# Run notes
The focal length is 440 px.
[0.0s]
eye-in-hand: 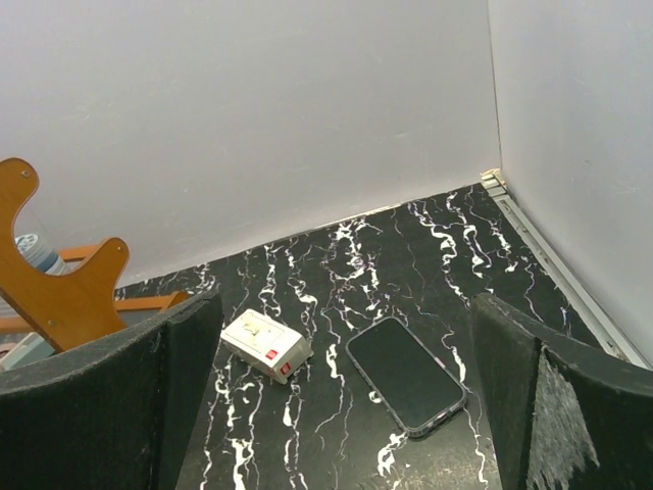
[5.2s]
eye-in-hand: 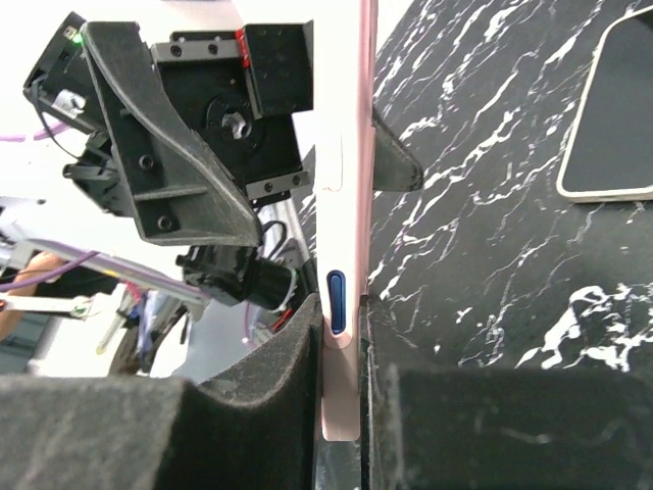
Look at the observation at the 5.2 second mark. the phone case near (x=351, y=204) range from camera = 11.5 centimeters
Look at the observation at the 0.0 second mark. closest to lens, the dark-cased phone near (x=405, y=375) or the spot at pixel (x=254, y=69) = the dark-cased phone near (x=405, y=375)
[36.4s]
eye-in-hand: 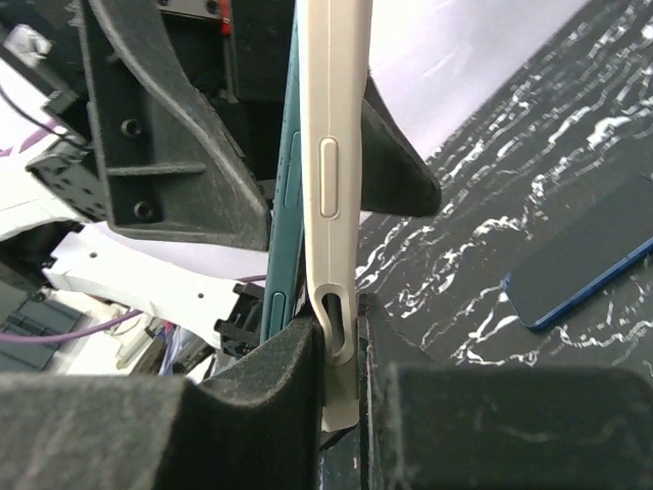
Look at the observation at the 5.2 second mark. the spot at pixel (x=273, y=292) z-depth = 56.8 centimeters
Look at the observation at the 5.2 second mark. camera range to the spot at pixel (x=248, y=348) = 64.9 centimeters
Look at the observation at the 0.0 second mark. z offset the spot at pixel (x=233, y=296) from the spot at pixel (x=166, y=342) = 58.7 centimeters
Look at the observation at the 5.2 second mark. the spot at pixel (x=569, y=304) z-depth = 26.7 centimeters
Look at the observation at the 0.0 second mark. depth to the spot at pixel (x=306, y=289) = 65.8 centimeters
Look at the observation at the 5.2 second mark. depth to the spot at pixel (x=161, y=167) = 21.6 centimeters
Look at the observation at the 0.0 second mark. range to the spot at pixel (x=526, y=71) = 54.3 centimeters
